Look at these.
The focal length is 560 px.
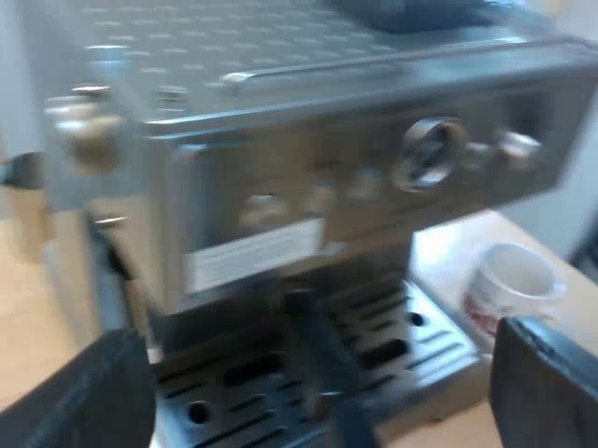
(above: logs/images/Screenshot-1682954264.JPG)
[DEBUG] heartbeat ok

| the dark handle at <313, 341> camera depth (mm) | 295 |
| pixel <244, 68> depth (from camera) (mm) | 254 |
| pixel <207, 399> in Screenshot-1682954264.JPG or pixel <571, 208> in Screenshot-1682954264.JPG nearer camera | pixel <207, 399> in Screenshot-1682954264.JPG |
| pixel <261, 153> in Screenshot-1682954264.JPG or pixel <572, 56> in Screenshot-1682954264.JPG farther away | pixel <572, 56> in Screenshot-1682954264.JPG |
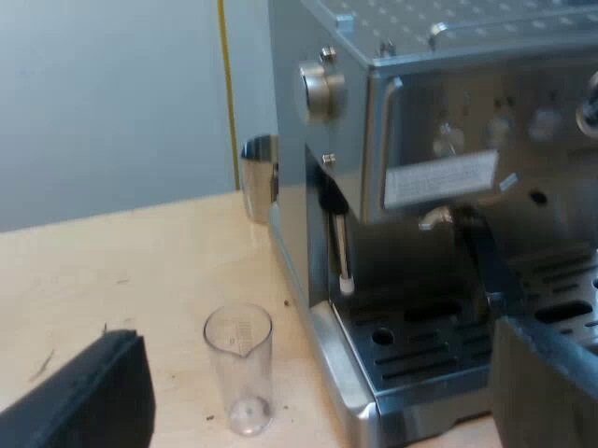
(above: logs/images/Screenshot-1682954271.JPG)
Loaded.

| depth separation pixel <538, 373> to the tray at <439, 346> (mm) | 374 |
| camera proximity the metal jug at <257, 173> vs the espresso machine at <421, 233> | espresso machine |
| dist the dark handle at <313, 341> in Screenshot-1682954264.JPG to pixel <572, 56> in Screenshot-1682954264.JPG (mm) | 216 |
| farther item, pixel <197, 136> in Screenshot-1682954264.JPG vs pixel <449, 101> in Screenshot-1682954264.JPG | pixel <449, 101> in Screenshot-1682954264.JPG |
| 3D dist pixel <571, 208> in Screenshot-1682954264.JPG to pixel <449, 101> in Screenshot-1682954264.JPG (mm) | 1266 |
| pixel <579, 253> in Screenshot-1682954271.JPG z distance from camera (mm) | 564 |
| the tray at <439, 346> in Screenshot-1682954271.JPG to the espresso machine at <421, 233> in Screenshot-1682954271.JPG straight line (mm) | 96 |
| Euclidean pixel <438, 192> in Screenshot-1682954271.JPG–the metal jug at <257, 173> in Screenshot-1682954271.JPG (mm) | 366 |
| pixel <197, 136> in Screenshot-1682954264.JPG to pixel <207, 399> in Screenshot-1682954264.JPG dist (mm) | 264 |
